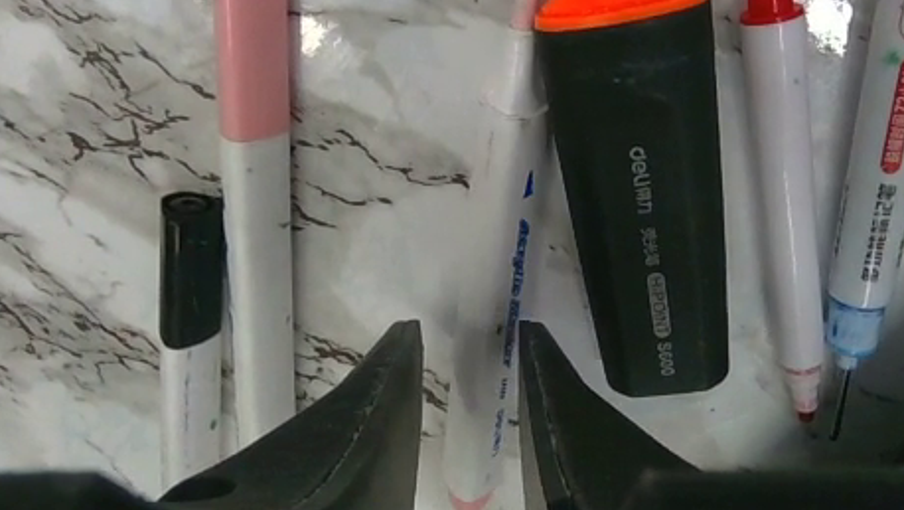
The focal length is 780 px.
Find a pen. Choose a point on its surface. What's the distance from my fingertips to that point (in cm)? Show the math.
Where the fingertips would meet: pixel (469, 340), depth ≈ 14.9 cm
Pen: pixel (502, 198), depth ≈ 14.5 cm
Ahead = object depth − fingertip depth = 14.5 − 14.9 = -0.4 cm
Right of the fingertips ≈ 0.6 cm
Down from the fingertips ≈ -2.7 cm
Straight-line distance = √(ahead² + right² + down²) = √((-0.4)² + 0.6² + (-2.7)²) = 2.8 cm
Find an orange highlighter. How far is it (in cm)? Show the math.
Position in the image: (624, 36)
Edge pixels: (549, 110), (714, 98)
Size in the image = √((714 − 549)² + (110 − 98)²) = 165 px
Physical size ≈ 2.6 cm
Depth = focal length × physical size / size in the image = 780 × 2.6 / 165 = 12.3 cm
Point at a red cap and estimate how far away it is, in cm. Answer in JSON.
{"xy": [768, 0], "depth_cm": 11.9}
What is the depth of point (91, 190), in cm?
15.6
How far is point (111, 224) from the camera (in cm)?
15.9
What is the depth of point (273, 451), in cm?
8.6
